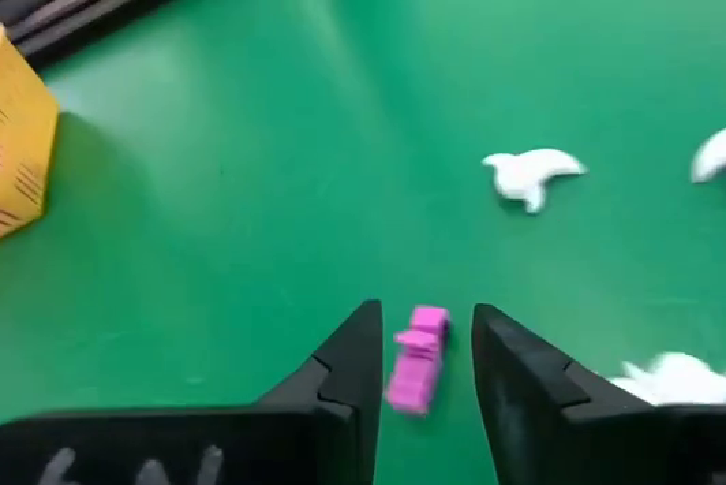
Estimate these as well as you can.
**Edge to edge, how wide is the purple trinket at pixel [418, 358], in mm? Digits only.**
14

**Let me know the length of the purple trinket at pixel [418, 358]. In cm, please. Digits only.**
3

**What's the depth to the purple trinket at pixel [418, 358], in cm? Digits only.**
14

